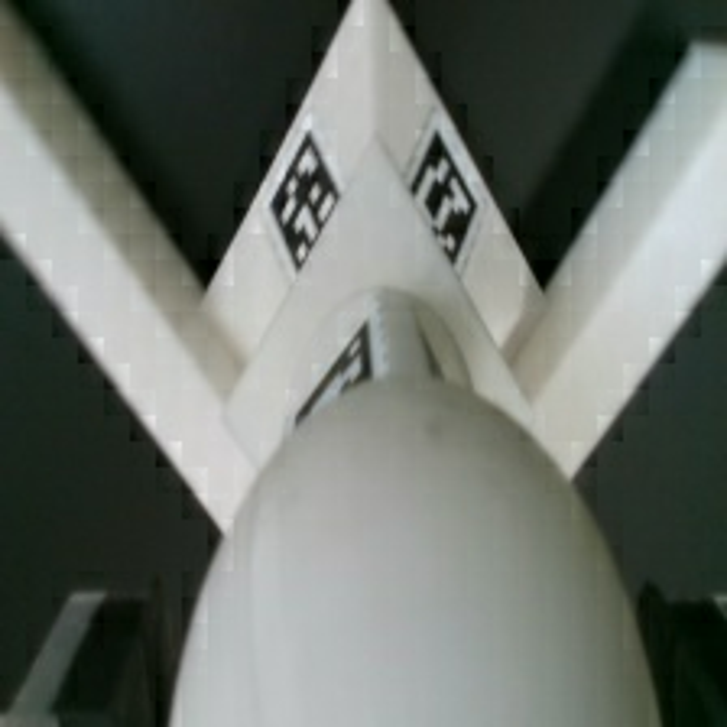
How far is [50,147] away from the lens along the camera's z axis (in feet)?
0.49

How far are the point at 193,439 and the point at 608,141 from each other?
0.15m

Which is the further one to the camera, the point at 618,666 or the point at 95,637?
the point at 95,637

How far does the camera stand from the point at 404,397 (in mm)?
61

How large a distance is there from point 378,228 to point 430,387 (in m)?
0.06

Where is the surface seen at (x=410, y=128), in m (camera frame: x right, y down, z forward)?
(0.013, -0.041, 0.162)

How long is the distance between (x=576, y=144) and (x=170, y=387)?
0.470 feet

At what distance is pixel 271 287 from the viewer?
0.17 m

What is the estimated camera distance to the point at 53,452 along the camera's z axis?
0.20m

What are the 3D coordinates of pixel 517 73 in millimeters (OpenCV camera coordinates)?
(50, -54, 174)

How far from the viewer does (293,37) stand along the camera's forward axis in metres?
0.17

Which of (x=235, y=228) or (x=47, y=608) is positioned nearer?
(x=235, y=228)

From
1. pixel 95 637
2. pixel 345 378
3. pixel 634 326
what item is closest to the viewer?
pixel 95 637

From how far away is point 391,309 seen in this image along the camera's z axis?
10.6 centimetres

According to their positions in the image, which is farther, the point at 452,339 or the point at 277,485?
the point at 452,339

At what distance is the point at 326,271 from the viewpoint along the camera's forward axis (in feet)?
0.40

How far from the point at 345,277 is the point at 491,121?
0.08 meters

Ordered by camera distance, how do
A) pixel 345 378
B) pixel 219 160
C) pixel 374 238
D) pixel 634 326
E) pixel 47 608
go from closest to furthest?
pixel 345 378 < pixel 374 238 < pixel 634 326 < pixel 219 160 < pixel 47 608

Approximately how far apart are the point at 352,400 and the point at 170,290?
0.12m

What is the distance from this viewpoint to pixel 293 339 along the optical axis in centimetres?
12.5

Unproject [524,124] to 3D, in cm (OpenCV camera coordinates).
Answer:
(5.4, -4.5, 17.7)

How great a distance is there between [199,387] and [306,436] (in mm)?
110

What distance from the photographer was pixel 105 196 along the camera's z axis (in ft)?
0.53
